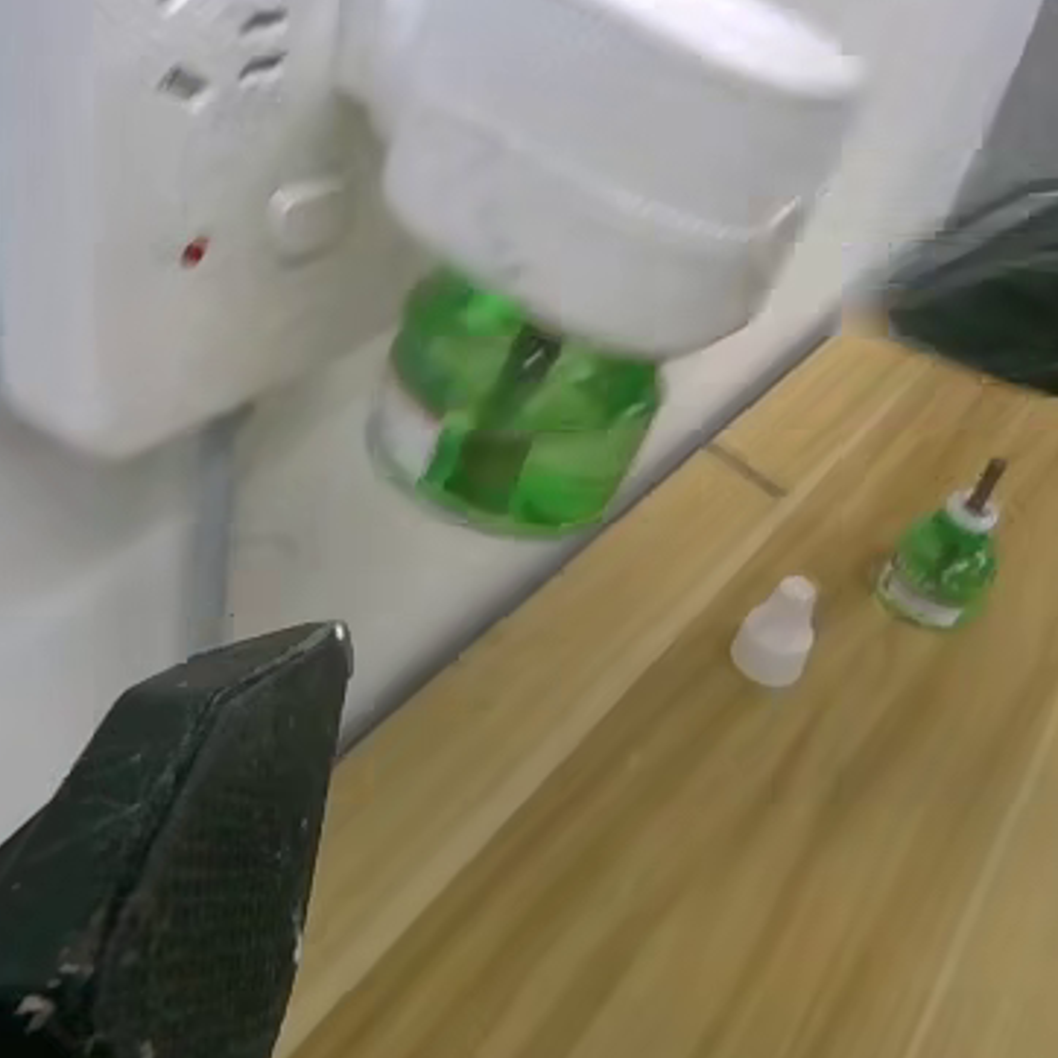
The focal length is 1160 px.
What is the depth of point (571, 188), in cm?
12.5
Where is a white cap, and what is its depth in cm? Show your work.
Position in the image: (775, 641)
Edge pixels: (757, 678), (807, 579)
Apparent span = sqrt((807 - 757)^2 + (678 - 579)^2) = 111 px
True span ≈ 4.2 cm
Depth = focal length * true span / apparent span = 1160 * 4.2 / 111 = 43.9 cm
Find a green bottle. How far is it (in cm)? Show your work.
Position in the image: (936, 577)
Edge pixels: (929, 519), (991, 581)
Apparent span = sqrt((991 - 929)^2 + (581 - 519)^2) = 88 px
True span ≈ 3.7 cm
Depth = focal length * true span / apparent span = 1160 * 3.7 / 88 = 48.8 cm
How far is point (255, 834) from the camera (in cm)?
7.9
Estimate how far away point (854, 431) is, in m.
0.574
